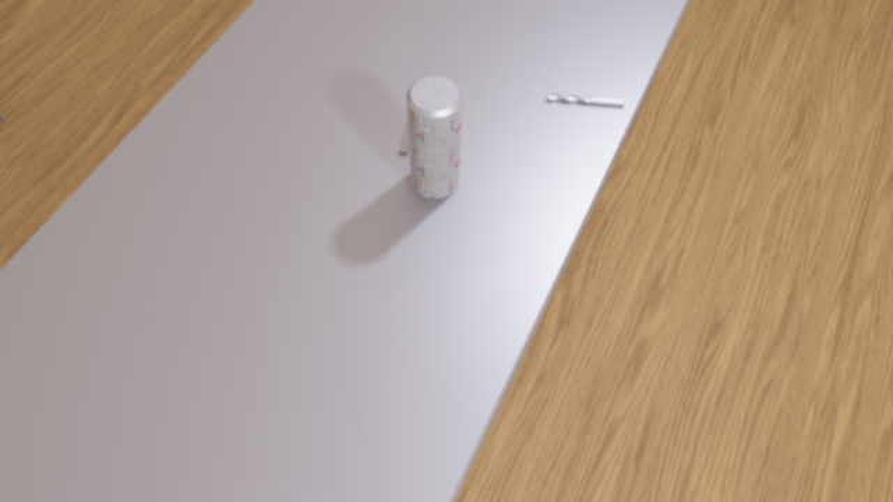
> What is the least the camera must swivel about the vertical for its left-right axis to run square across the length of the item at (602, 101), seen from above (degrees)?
around 85 deg
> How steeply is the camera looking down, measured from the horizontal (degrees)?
around 58 deg
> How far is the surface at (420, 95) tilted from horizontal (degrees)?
around 0 deg
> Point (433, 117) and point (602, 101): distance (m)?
around 0.27 meters
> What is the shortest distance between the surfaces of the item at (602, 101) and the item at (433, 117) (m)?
around 0.15 meters
